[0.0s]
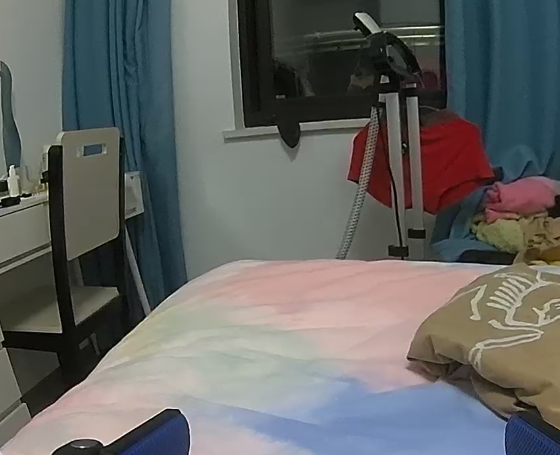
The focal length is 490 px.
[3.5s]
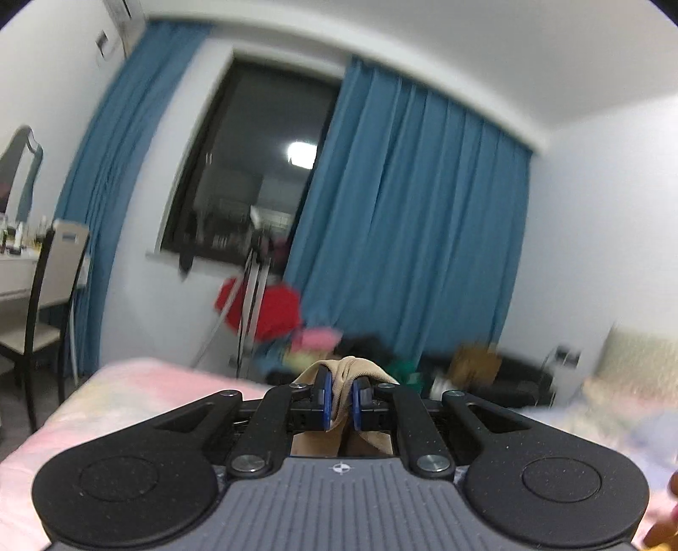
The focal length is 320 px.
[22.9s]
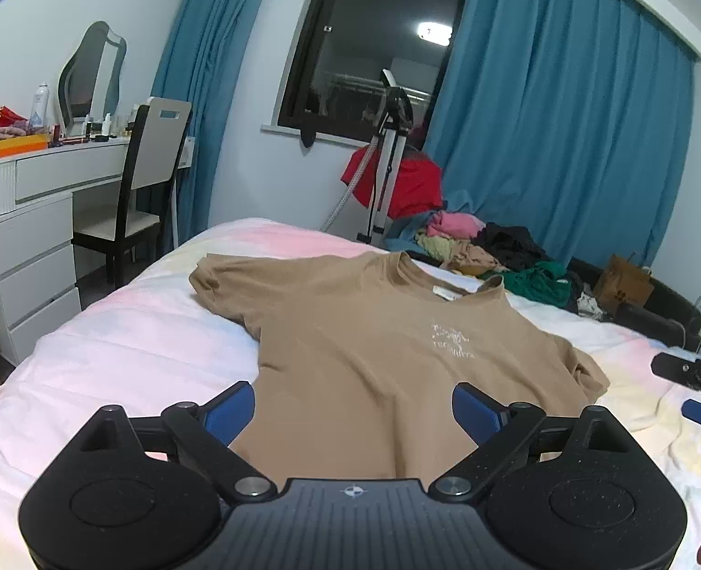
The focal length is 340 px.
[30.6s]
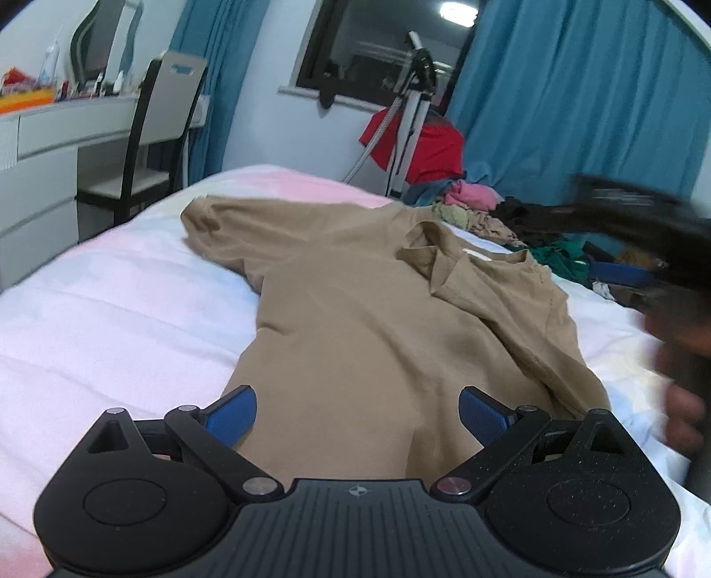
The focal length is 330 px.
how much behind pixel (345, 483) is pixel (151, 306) about 5.8 in
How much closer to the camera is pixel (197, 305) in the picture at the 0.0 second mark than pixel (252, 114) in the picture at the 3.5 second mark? 44.8 in
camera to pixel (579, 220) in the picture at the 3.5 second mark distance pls about 63.6 in
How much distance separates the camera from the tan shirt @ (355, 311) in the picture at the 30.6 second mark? about 10.4 in
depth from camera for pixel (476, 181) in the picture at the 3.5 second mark about 78.4 in
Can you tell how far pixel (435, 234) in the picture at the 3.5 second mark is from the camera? about 76.9 in
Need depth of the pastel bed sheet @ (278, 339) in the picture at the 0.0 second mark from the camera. about 20.6 in
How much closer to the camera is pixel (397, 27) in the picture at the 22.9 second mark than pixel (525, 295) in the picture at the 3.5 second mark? 21.7 in
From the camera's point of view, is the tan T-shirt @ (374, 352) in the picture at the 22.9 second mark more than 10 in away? yes
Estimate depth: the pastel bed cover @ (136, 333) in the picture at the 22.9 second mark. about 12.0 in
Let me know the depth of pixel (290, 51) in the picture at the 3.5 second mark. about 65.2 in
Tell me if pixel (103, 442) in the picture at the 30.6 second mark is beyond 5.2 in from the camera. no
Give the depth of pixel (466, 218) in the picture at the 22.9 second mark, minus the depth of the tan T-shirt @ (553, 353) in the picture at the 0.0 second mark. 45.2 in
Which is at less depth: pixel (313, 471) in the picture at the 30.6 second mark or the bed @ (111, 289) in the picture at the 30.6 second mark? pixel (313, 471) in the picture at the 30.6 second mark
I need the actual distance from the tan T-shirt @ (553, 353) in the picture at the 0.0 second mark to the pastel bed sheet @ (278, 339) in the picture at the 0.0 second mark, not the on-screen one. about 11.4 in
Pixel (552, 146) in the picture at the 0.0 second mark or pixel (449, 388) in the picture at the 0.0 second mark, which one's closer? pixel (449, 388) in the picture at the 0.0 second mark
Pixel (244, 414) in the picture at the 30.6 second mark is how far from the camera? about 4.7 in
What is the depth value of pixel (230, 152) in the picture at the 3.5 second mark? about 69.7 in
